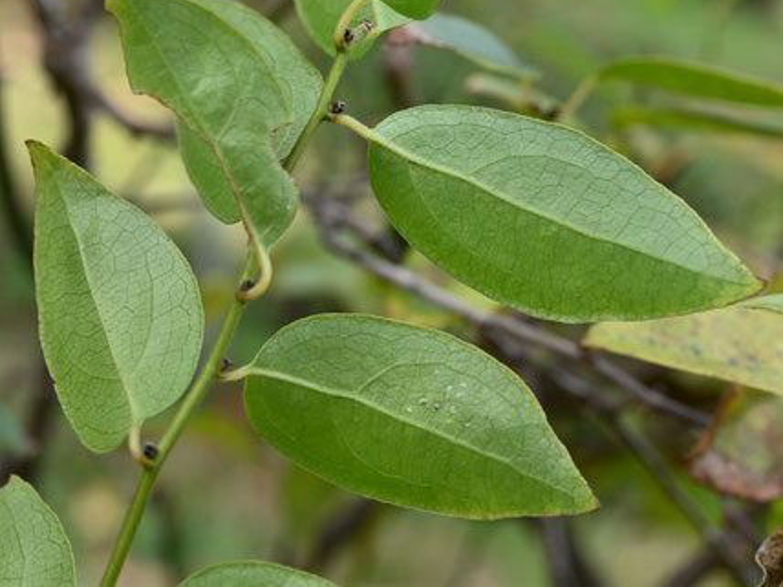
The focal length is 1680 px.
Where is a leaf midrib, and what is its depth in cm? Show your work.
Position in the image: (533, 211)
Endpoints: (383, 141), (745, 284)
Apparent span = √((745 - 383)² + (284 - 141)²) = 389 px
Actual span ≈ 7.1 cm
Distance from the camera = focal length · actual span / apparent span = 1680 · 7.1 / 389 = 30.7 cm
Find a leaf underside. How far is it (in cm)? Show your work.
Position in the image: (410, 421)
Endpoints: (253, 362), (593, 498)
Apparent span = √((593 - 253)² + (498 - 362)²) = 366 px
Actual span ≈ 6.5 cm
Distance from the camera = focal length · actual span / apparent span = 1680 · 6.5 / 366 = 29.8 cm
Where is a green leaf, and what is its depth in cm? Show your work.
Position in the image: (547, 216)
Endpoints: (372, 147), (752, 293)
Apparent span = √((752 - 372)² + (293 - 147)²) = 407 px
Actual span ≈ 7.2 cm
Distance from the camera = focal length · actual span / apparent span = 1680 · 7.2 / 407 = 29.7 cm
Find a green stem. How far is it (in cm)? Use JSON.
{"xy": [227, 324], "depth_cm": 30.4}
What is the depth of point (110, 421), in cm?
30.6
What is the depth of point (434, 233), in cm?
30.6
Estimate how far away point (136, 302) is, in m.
0.30
